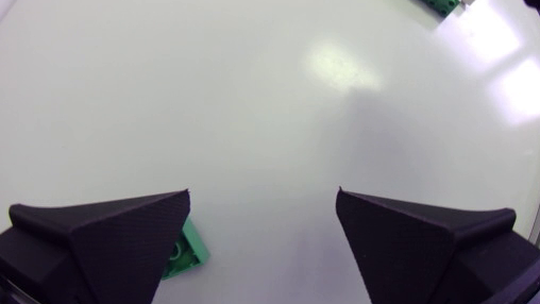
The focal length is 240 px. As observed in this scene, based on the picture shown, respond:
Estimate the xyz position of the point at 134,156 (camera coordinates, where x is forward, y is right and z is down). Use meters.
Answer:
(0.153, -0.096, 0.005)

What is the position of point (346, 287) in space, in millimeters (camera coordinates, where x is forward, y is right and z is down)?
(144, 53, 95)

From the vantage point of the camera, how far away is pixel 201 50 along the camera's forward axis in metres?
0.164

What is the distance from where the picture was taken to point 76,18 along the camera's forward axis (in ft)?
0.558

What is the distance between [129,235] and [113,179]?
115 mm

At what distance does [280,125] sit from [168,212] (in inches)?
3.66

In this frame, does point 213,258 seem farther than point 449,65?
No

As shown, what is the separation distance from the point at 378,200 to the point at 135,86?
0.176 m

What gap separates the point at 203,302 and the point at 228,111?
5.35 inches

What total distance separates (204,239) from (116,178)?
3.11 inches

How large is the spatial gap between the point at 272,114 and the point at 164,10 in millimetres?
136

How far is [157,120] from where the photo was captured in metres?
0.157

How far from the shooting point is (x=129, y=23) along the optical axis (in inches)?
6.60

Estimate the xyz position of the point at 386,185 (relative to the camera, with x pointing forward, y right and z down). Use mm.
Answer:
(153, 81, 24)

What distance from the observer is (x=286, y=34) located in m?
0.166

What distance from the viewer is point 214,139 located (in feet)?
0.511

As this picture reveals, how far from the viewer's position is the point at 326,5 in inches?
6.72

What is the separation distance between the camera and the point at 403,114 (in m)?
0.160

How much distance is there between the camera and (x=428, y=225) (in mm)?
48
